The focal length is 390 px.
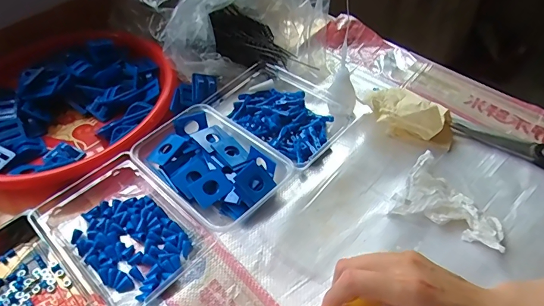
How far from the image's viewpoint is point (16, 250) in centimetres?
41.5

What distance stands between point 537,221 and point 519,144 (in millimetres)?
102

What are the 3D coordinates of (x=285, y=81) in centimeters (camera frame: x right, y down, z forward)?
(1.9, -9.8, 53.7)

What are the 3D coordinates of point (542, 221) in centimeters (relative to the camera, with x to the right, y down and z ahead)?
(26.8, 6.8, 39.1)

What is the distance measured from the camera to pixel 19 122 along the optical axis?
1.709 ft

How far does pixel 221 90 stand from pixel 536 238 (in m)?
0.415

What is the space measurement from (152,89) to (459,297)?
444 mm

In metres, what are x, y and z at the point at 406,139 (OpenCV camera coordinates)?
(0.161, -0.017, 0.472)

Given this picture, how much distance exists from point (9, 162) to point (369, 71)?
0.495 m

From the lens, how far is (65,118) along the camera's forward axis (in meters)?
0.549

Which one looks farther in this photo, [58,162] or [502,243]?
[58,162]

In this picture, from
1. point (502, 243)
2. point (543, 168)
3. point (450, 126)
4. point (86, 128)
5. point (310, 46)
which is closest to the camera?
point (502, 243)

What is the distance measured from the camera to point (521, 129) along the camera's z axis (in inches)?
18.90

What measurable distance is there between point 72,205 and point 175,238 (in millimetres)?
142

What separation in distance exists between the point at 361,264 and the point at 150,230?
22.1cm

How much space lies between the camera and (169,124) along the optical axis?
476 mm

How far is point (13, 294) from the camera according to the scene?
0.376 metres

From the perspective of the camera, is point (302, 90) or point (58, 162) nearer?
point (58, 162)

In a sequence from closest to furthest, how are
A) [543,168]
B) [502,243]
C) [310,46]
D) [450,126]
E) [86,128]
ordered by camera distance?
[502,243]
[543,168]
[450,126]
[86,128]
[310,46]

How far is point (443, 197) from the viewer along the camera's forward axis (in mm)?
392

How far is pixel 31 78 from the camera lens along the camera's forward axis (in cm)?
53.5

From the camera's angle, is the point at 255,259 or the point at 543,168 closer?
the point at 255,259

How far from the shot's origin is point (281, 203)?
16.97 inches
